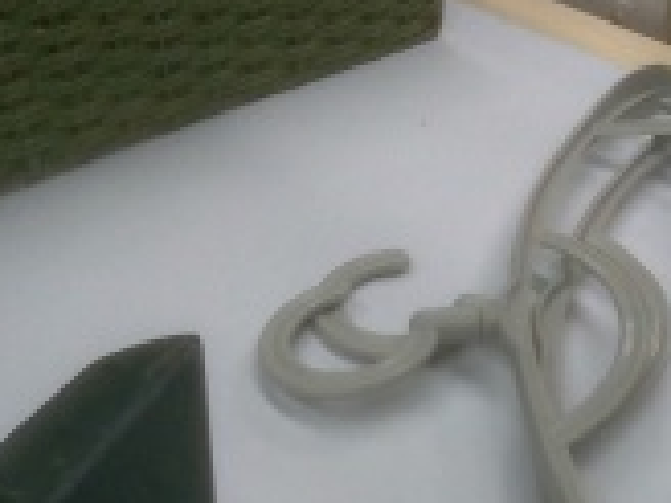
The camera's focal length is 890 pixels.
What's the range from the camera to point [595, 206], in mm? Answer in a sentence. Point [595, 206] is at a depth of 382 mm.
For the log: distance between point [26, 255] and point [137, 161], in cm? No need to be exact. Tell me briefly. Straight-line distance, point [26, 255] to point [137, 161]: 8 cm.
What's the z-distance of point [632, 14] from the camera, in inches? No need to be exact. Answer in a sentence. The camera is separated from point [632, 14] by 90 in.
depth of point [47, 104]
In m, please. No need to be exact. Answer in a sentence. Point [47, 104] lies at roughly 0.41 m from the camera.
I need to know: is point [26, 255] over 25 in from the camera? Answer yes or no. No
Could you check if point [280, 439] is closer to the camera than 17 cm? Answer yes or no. No
